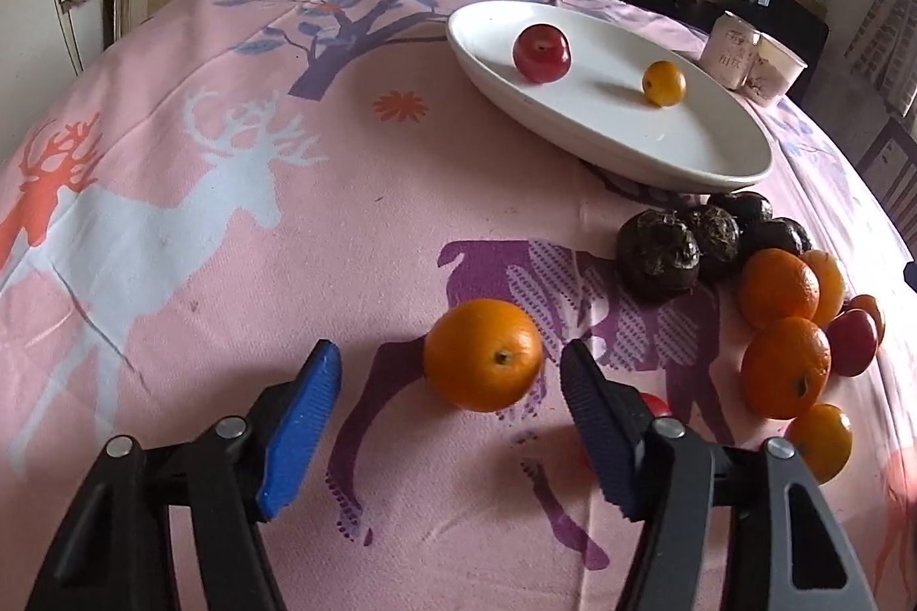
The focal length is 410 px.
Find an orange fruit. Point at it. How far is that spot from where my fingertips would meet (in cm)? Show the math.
Where the fingertips would meet: pixel (449, 352), depth ≈ 13.1 cm
Orange fruit: pixel (483, 349), depth ≈ 10.9 cm
Ahead = object depth - fingertip depth = 10.9 - 13.1 = -2.2 cm
Right of the fingertips ≈ 0.9 cm
Down from the fingertips ≈ -0.6 cm
Total distance = √(ahead² + right² + down²) = √((-2.2)² + 0.9² + (-0.6)²) = 2.5 cm
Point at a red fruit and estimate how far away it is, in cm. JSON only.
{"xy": [542, 52], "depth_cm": 23.9}
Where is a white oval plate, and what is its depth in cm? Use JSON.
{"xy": [697, 145], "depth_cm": 25.7}
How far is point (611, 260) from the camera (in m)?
0.179
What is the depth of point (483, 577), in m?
0.090
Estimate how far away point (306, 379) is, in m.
0.095
